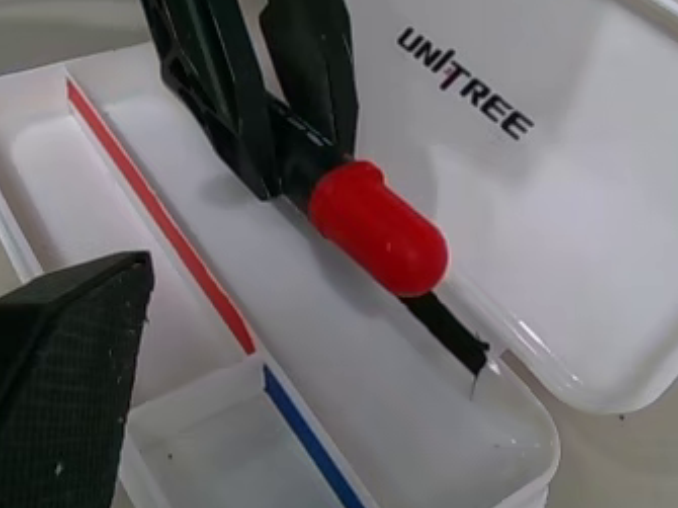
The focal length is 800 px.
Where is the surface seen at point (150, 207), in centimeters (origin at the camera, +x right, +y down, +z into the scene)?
(-4.1, -1.0, 17.6)

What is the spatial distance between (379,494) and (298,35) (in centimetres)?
9.0

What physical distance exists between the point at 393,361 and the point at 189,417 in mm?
41

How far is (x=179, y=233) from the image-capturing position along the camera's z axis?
17.2 centimetres

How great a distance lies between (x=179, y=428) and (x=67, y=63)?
100 mm

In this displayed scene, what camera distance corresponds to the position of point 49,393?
7.1 centimetres

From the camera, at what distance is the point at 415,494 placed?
140 mm

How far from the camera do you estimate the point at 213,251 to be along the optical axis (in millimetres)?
174

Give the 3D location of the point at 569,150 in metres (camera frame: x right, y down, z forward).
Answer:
(0.042, -0.019, 0.145)

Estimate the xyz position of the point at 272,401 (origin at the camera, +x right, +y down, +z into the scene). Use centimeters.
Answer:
(-1.2, 2.7, 15.0)

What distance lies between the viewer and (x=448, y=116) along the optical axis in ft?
0.537

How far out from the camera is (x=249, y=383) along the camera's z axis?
148 millimetres

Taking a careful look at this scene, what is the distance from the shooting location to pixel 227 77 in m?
0.150

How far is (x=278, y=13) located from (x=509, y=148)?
56 mm

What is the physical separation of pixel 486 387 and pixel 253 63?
0.075 m

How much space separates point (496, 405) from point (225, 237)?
0.069 m

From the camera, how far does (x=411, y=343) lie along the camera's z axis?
0.532 feet

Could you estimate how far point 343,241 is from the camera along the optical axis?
0.464 feet
